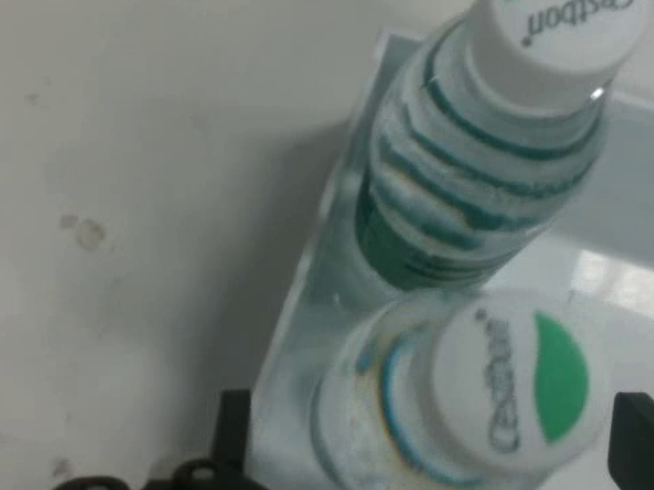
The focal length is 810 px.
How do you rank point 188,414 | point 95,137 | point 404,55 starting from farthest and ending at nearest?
point 95,137 > point 188,414 > point 404,55

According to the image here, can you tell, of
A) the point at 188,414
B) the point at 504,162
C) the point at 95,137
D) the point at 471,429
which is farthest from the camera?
the point at 95,137

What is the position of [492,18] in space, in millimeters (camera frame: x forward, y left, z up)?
(160, -32, 44)

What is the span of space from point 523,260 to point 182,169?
14.8 cm

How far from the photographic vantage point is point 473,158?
0.19 m

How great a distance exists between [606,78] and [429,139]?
0.05m

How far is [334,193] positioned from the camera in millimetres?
264

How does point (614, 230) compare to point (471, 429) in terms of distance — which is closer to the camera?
point (471, 429)

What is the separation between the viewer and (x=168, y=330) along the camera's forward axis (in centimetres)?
32.9

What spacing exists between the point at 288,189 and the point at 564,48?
0.20 meters

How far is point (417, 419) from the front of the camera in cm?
14.7

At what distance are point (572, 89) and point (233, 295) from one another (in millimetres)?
197

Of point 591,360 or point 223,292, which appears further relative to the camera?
point 223,292

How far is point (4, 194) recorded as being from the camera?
34.1 cm

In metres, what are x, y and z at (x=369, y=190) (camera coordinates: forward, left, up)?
(0.248, -0.013, 0.017)

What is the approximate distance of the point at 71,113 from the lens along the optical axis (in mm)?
351

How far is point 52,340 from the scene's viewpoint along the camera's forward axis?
326 millimetres

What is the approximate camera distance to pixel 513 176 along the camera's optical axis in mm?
194

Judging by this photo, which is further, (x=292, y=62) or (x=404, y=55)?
(x=292, y=62)

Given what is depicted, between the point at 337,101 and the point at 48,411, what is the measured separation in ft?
0.58

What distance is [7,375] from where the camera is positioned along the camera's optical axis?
32.2 cm

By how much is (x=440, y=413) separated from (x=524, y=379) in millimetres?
15

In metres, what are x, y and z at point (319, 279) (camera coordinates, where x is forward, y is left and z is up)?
(0.332, 0.003, -0.014)
